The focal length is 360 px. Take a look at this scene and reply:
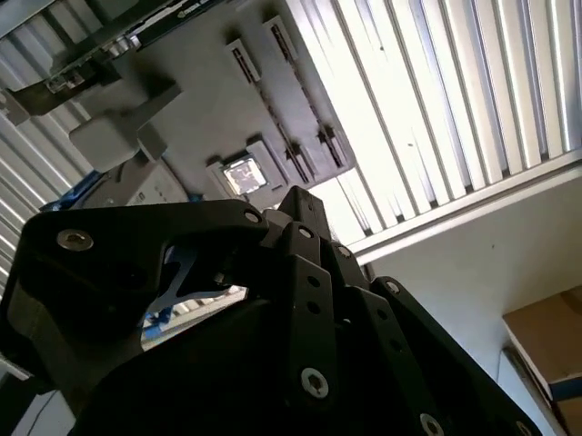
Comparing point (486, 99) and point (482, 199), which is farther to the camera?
point (482, 199)

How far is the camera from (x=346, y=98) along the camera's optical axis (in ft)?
1.11

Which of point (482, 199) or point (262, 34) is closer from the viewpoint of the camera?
point (262, 34)

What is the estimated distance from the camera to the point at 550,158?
37.6cm

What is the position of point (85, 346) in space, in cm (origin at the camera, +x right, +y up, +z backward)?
(-4.0, -2.5, -7.0)

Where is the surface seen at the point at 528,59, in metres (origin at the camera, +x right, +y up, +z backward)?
(0.216, 0.143, -0.322)

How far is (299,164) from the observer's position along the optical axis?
347 millimetres

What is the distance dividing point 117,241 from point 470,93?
35.4cm

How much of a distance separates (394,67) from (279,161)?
0.14m

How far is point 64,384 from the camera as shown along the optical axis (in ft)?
0.22

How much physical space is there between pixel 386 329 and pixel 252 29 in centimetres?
28.8

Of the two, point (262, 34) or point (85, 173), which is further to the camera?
point (85, 173)

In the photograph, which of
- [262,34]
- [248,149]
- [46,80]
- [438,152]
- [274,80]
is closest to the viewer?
[46,80]

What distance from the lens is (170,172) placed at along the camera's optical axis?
0.36 m

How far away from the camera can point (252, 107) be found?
13.11 inches

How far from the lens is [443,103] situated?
1.124ft

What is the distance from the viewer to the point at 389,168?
0.38 metres

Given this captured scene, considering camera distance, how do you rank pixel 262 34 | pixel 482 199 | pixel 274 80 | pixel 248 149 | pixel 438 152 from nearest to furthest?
pixel 262 34, pixel 274 80, pixel 248 149, pixel 438 152, pixel 482 199

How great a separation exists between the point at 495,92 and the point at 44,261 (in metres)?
0.38

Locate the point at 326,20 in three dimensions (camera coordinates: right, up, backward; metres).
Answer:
(0.031, 0.168, -0.303)

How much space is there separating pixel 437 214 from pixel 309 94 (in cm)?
20.2

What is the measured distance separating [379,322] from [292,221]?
0.05 meters

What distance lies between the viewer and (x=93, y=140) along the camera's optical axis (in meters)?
0.21
